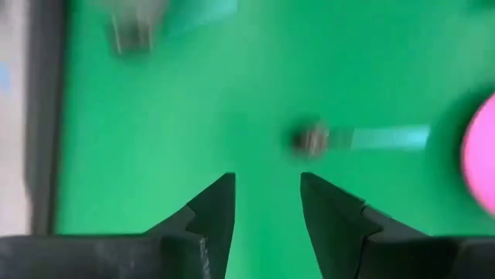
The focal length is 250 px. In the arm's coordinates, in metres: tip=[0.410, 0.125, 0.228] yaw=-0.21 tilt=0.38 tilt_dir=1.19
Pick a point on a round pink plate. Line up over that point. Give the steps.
Round pink plate: pixel (478, 144)
Going straight down, the gripper lands at: (246, 160)
Error right in the picture ≈ 0.320 m
Error up in the picture ≈ 0.019 m
Picture right, in the arm's axes = (cos(yaw), sin(yaw)) = (cos(-0.21), sin(-0.21)) = (0.978, -0.208)
Picture up, in the arm's axes = (-sin(yaw), cos(yaw)) = (0.208, 0.978)
Move = error right × picture right + error up × picture up = 0.320 × (0.978, -0.208) + 0.019 × (0.208, 0.978) = (0.317, -0.048) m
Target = tip + move = (0.410, 0.125) + (0.317, -0.048) = (0.727, 0.077) m
Distance to move = √(0.317² + (-0.048)²) = 0.321 m
Lined up already (within 0.02 m)? 0.321 ≥ 0.02, so no
